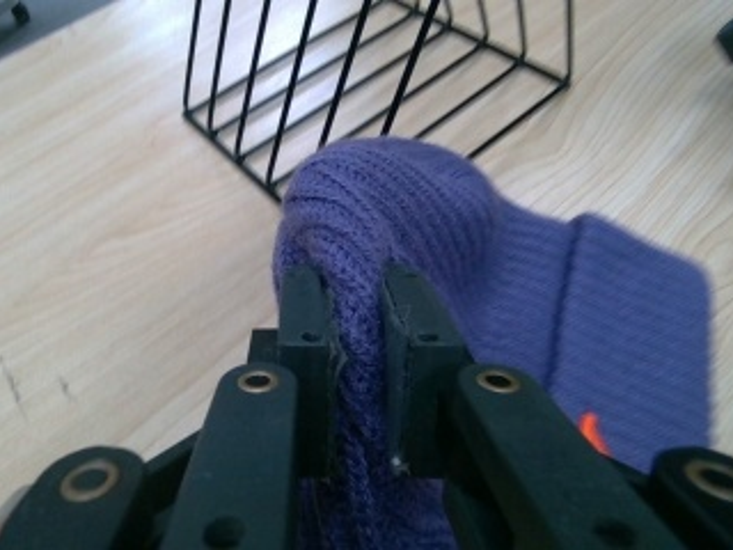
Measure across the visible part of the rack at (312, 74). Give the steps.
Actual span ≈ 23.7 cm
Edges: (184, 99), (550, 99)
Span in the image = 550 − 184 = 366 px
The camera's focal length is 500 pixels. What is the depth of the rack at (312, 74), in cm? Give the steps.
Distance from the camera = focal length × actual span / span in the image = 500 × 23.7 / 366 = 32.4 cm
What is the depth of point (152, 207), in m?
0.293
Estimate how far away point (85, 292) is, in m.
0.265
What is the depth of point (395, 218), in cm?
12.6
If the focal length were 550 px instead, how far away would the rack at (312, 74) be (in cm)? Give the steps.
Distance from the camera = focal length × actual span / span in the image = 550 × 23.7 / 366 = 35.6 cm
